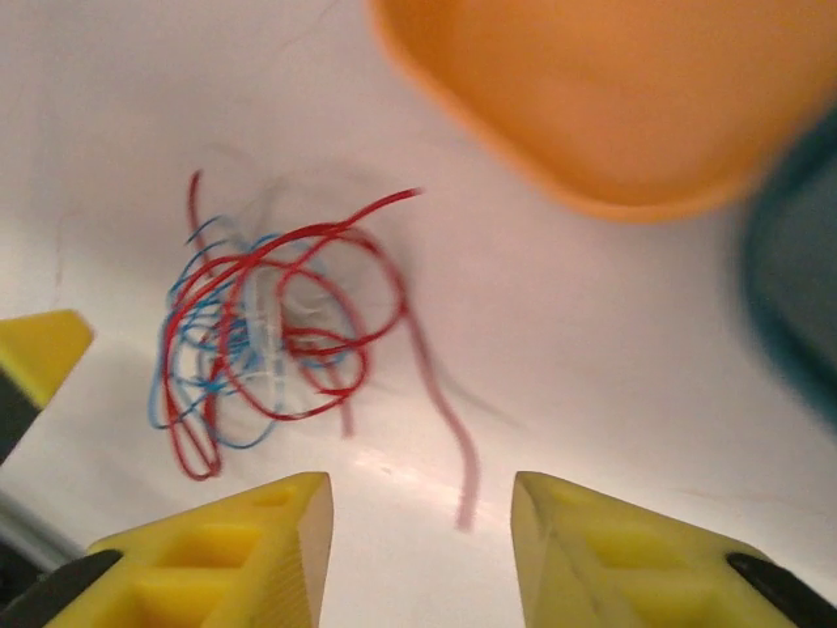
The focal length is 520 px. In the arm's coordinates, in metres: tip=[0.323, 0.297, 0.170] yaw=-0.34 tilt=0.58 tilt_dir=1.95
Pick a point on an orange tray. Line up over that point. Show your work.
Orange tray: at (646, 110)
Going straight down, the gripper lands at: (553, 375)
Offset right in the picture ~ 0.037 m
Offset up in the picture ~ 0.112 m
Picture right, in the arm's axes = (cos(yaw), sin(yaw)) = (cos(-0.34), sin(-0.34)) = (0.943, -0.333)
Picture up, in the arm's axes = (-sin(yaw), cos(yaw)) = (0.333, 0.943)
Move = offset right * picture right + offset up * picture up = 0.037 * (0.943, -0.333) + 0.112 * (0.333, 0.943) = (0.072, 0.093) m
New position = tip + move = (0.323, 0.297) + (0.072, 0.093) = (0.395, 0.390) m
Length of the move = sqrt(0.072**2 + 0.093**2) = 0.118 m
Lined up before moving (within 0.02 m)? 0.118 >= 0.02, so no
